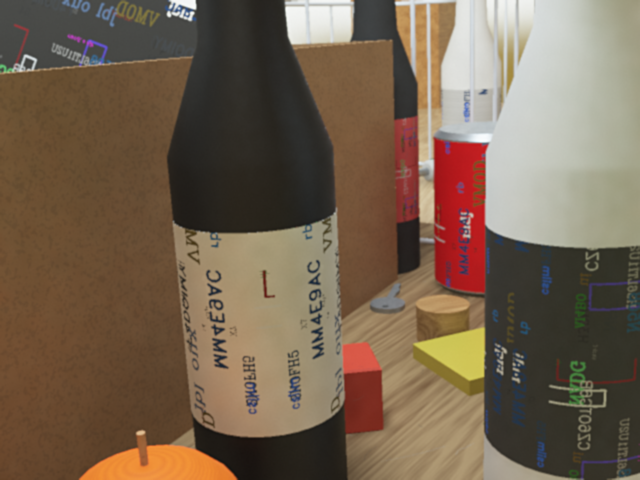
Query: Is the key at column 389, row 302 further away from the camera than the cylinder at column 441, row 316? (Y/N)
Result: Y
Query: Now determine: the surface at column 192, row 335 or the surface at column 402, row 336, which is farther from the camera? Reply in plain English.
Result: The surface at column 402, row 336, by depth.
Query: Along the viewing direction, how far away is the surface at column 479, row 129? Roughly is fine. Reply in plain English.
Result: The surface at column 479, row 129 sits about 521 mm away.
Query: Along the viewing direction, how far away is the surface at column 323, row 184? Roughly is fine. Reply in plain English.
Result: About 271 mm from the camera.
Query: What's the depth to the surface at column 527, row 321? Roughly is fine. Reply in plain English.
Result: I'd say 240 mm.
Query: Estimate the distance between the camera and the surface at column 639, row 2. Roughly is fine. Reply in plain English.
Result: The depth is 224 mm.
Query: Range to the surface at column 242, row 137? Roughly is fine. Reply in plain English.
Result: 255 mm.
